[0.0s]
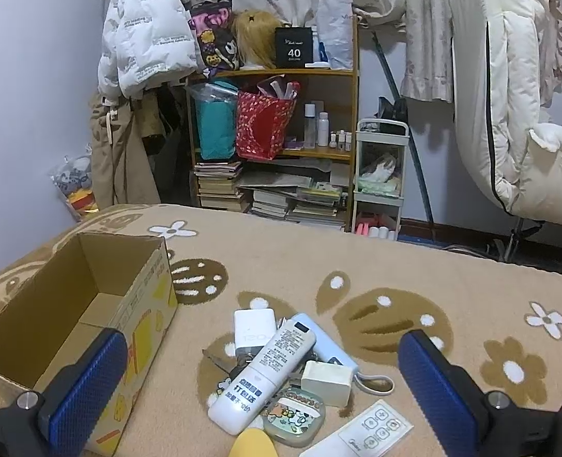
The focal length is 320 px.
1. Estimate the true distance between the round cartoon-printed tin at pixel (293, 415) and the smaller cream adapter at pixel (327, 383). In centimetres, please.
They're about 4.5 centimeters apart.
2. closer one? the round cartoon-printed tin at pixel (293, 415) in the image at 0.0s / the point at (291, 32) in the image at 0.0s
It's the round cartoon-printed tin at pixel (293, 415) in the image at 0.0s.
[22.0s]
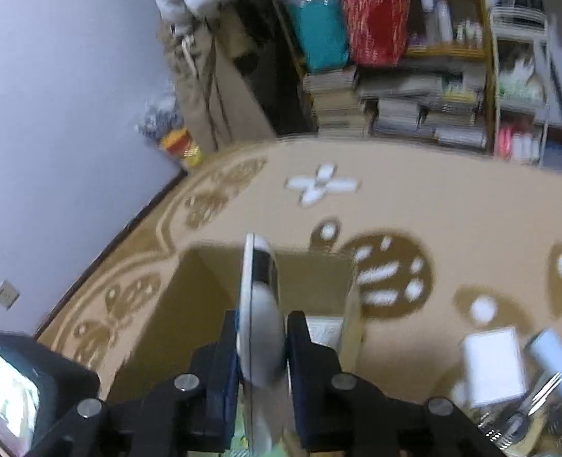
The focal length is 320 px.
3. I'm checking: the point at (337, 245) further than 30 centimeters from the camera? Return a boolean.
True
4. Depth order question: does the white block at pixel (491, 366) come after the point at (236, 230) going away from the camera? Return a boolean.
False
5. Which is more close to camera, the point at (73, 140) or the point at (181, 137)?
I'd say the point at (73, 140).
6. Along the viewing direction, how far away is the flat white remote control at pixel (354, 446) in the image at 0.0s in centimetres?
I'd say 23.5 centimeters.
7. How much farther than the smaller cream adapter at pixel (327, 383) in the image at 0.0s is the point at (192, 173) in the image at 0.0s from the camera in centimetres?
Depth difference is 107.7 centimeters.
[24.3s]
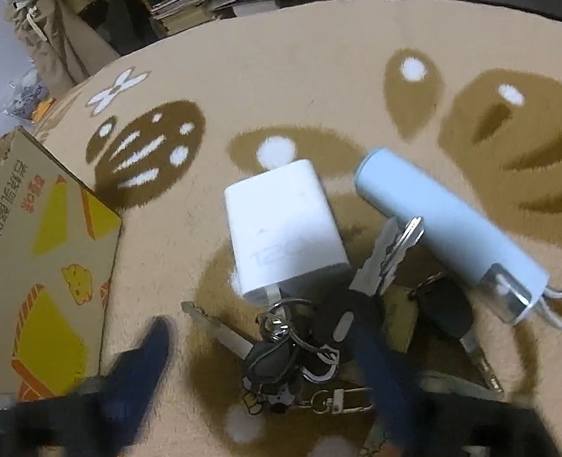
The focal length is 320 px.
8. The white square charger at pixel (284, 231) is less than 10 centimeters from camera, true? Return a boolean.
False
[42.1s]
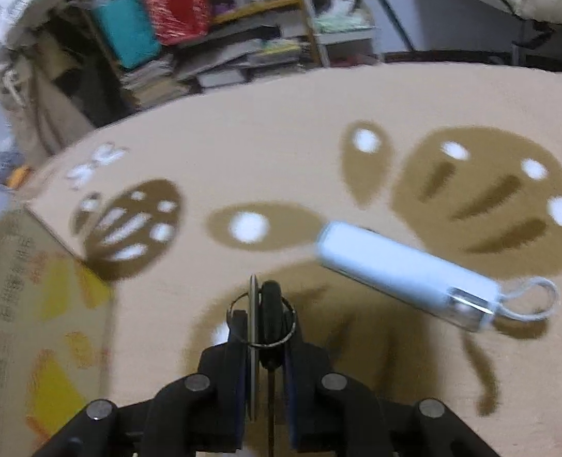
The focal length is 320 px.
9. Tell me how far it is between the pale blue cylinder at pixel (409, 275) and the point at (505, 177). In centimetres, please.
roughly 13.1 centimeters
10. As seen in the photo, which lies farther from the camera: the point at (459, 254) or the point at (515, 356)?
The point at (459, 254) is further away.
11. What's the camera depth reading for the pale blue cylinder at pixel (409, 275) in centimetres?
15.9 centimeters from the camera.
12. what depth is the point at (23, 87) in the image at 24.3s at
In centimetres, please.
Somewhere near 83.1 centimeters.
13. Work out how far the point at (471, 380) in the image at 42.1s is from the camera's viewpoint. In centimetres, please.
The camera is 13.4 centimeters from the point at (471, 380) in the image at 42.1s.
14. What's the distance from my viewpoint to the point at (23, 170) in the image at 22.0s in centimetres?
84.2 centimeters, roughly.
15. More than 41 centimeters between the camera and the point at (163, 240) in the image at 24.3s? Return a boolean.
False
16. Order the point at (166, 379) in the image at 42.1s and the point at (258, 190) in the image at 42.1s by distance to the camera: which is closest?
Going with the point at (166, 379) in the image at 42.1s.
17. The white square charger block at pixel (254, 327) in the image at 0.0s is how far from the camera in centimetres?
The camera is 36.7 centimeters from the white square charger block at pixel (254, 327) in the image at 0.0s.
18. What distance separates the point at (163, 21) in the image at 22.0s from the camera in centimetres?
It's about 92.0 centimeters away.
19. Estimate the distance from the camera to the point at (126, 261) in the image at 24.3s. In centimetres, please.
Maybe 19.7 centimeters.
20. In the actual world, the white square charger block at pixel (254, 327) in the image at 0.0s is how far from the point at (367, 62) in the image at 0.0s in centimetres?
About 126.1 centimeters.
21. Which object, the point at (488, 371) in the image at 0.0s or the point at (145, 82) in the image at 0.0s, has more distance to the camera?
The point at (145, 82) in the image at 0.0s, I'd say.
